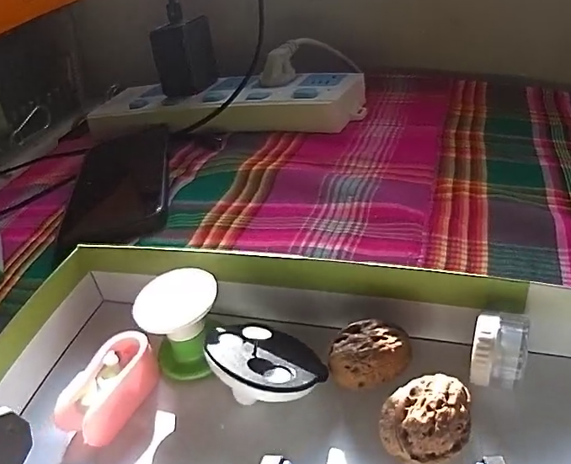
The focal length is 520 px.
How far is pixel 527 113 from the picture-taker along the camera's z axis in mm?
388

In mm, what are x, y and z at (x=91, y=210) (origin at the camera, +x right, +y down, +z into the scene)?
(-130, -18, 332)

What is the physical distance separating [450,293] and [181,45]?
33.8cm

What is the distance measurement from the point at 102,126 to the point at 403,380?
0.396 meters

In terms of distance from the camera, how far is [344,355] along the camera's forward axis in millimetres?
172

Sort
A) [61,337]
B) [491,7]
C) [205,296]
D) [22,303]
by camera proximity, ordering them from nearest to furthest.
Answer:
[205,296], [61,337], [22,303], [491,7]

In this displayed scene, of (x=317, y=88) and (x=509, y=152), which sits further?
(x=317, y=88)

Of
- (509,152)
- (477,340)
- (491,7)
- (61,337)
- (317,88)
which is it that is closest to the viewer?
(477,340)

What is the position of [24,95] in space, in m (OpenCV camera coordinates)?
(-0.301, -0.168, 0.531)

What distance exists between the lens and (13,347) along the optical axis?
0.203 meters

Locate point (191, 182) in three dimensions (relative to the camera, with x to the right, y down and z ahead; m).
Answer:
(-0.065, -0.036, 0.356)

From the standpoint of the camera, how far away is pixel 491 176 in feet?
1.002

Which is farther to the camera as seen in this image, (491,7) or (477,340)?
(491,7)

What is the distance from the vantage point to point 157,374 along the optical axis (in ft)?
0.671

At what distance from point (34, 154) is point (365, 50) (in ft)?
1.164

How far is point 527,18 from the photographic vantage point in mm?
426

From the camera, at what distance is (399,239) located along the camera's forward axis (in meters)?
0.262

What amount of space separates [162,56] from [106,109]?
8.6 centimetres

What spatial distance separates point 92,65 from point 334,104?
38.4cm

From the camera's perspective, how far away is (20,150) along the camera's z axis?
1.710 ft

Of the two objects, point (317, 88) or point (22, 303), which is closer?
point (22, 303)

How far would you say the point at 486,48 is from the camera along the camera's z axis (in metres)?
0.458
